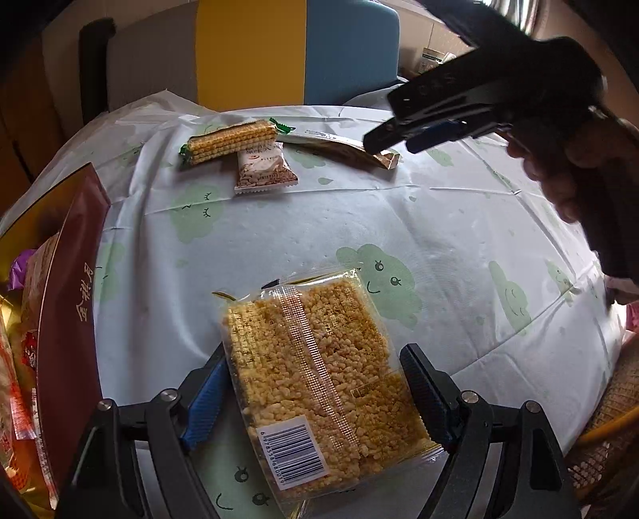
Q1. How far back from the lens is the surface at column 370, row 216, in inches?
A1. 7.3 in.

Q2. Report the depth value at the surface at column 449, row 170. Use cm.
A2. 26.1 cm.

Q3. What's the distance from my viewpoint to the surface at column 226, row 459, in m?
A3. 0.085 m.

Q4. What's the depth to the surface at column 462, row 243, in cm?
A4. 18.4 cm.

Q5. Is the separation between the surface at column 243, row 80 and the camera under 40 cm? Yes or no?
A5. No.

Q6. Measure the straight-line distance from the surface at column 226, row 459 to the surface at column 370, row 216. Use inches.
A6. 7.3 in.

